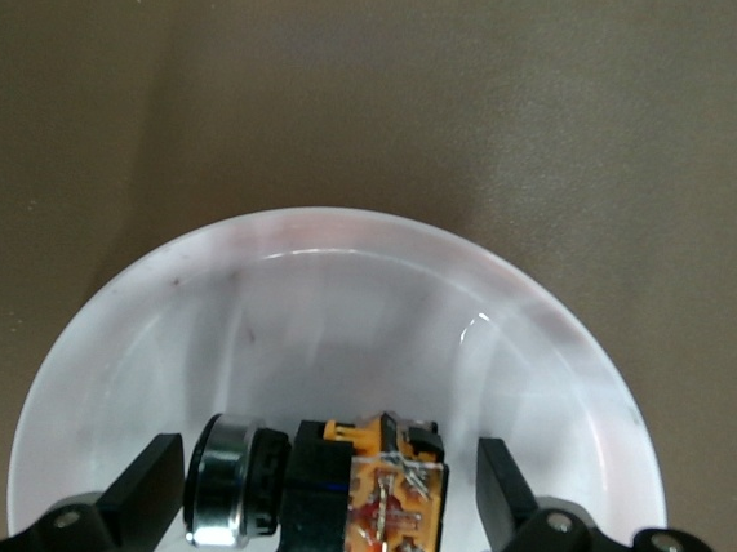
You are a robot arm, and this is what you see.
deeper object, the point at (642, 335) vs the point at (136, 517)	The point at (642, 335).
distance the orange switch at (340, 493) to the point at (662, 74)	14 cm.
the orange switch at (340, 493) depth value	13 cm.
